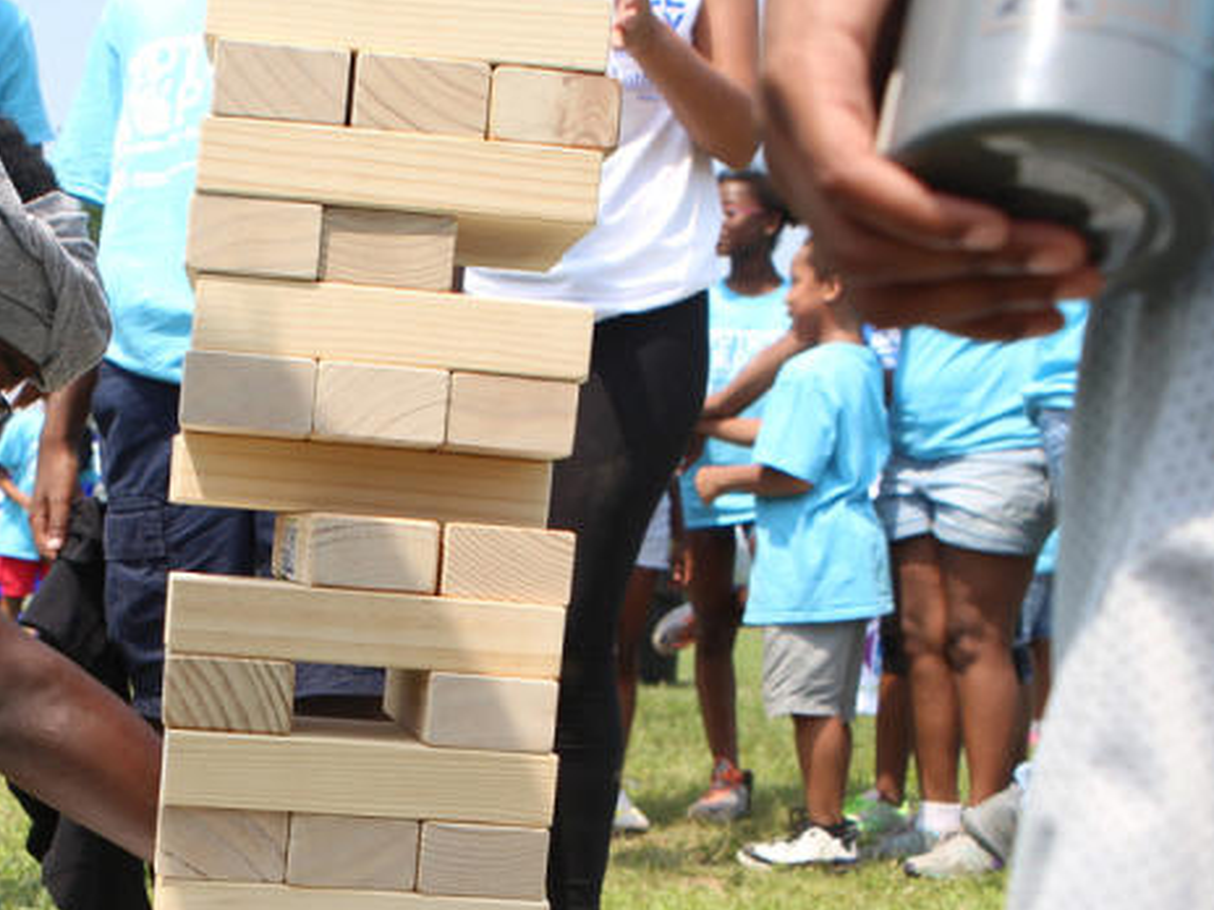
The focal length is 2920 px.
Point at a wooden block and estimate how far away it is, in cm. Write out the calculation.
Location: (393, 330)
Endpoints: (194, 315), (592, 341)
Size in the image = √((592 − 194)² + (341 − 315)²) = 399 px
Actual size ≈ 19.6 cm
Depth = focal length × actual size / size in the image = 2920 × 19.6 / 399 = 143.4 cm
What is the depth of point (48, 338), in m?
1.836
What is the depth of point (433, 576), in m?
1.458
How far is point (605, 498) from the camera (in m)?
2.319
